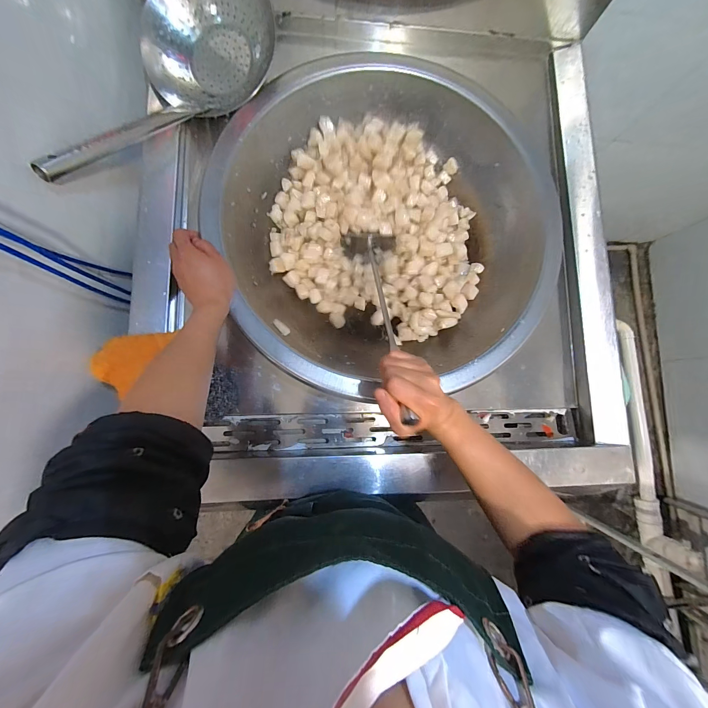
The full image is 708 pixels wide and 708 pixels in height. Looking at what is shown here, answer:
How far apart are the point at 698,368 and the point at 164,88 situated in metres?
2.098

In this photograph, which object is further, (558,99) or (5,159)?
(558,99)

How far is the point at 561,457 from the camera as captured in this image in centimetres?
49.9

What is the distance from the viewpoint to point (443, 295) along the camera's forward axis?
61.1 cm

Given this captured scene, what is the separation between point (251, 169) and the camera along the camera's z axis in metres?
0.533

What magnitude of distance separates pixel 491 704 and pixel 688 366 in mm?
1914

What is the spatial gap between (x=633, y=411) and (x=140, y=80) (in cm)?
190.5

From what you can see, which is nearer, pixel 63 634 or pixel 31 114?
pixel 63 634

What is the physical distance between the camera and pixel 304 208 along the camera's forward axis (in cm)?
59.0

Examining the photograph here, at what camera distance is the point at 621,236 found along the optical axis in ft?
4.698

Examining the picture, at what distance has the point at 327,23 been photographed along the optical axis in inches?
22.92

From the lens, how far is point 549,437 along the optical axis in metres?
0.551

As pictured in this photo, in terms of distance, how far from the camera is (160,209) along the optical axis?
506 mm

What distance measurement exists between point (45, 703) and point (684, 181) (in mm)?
1926

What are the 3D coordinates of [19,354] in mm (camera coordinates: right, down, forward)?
(-402, 1, 378)

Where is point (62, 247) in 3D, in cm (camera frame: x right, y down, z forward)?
(-39.6, -14.5, 42.8)

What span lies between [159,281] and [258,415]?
0.861ft

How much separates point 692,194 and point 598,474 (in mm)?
1676

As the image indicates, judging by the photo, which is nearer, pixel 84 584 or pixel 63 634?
pixel 63 634

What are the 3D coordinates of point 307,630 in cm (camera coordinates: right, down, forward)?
(-2.7, 16.1, 18.3)

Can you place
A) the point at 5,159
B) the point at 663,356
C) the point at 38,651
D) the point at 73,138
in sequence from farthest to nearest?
1. the point at 663,356
2. the point at 73,138
3. the point at 5,159
4. the point at 38,651

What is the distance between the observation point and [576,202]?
58.4cm

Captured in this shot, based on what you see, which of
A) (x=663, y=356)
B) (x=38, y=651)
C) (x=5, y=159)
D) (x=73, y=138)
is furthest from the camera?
(x=663, y=356)
